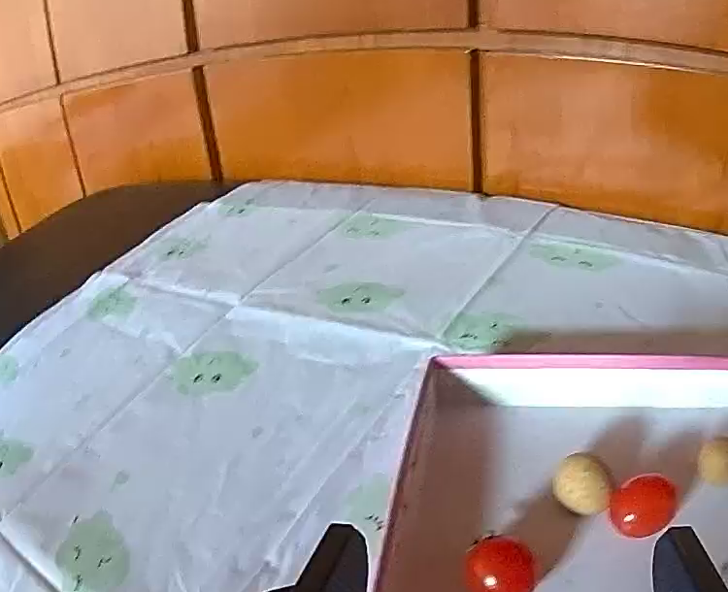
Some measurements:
### depth from camera for the spot at 131,493
A. 50.3 centimetres B. 30.3 centimetres
B. 30.3 centimetres

### Can you see whether the spot at 471,419 or the spot at 156,302 is farther from the camera?
A. the spot at 471,419 B. the spot at 156,302
B. the spot at 156,302

### closer one? the spot at 630,423 / the spot at 667,308
A. the spot at 630,423 B. the spot at 667,308
A. the spot at 630,423

### Next: the spot at 448,455 or the spot at 413,148, which is closer to the camera?
A. the spot at 413,148 B. the spot at 448,455
B. the spot at 448,455

### how far between the spot at 131,493 and the spot at 471,419
A. 19.4 centimetres B. 12.7 centimetres C. 8.3 centimetres
A. 19.4 centimetres

